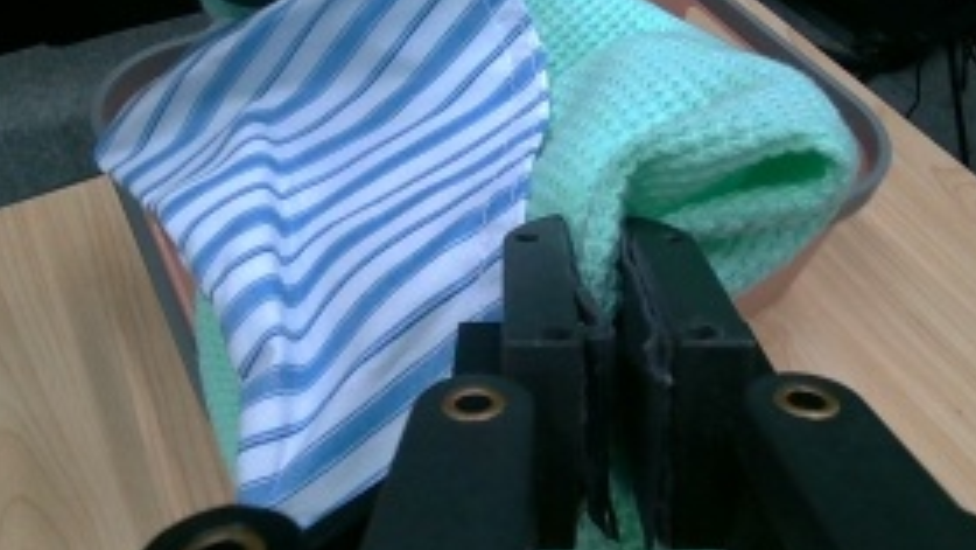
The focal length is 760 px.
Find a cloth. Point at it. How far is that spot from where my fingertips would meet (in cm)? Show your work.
Where the fingertips would meet: pixel (587, 271), depth: about 11.2 cm
Cloth: pixel (323, 148), depth: about 14.7 cm
Forward = object depth - fingertip depth = 14.7 - 11.2 = 3.5 cm
Right of the fingertips: about -4.8 cm
Down from the fingertips: about -2.2 cm
Straight-line distance = sqrt(forward^2 + right^2 + down^2) = sqrt(3.5^2 + (-4.8)^2 + (-2.2)^2) = 6.3 cm
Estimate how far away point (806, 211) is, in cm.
10.9
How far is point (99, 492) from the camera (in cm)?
27.9
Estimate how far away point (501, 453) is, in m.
0.062
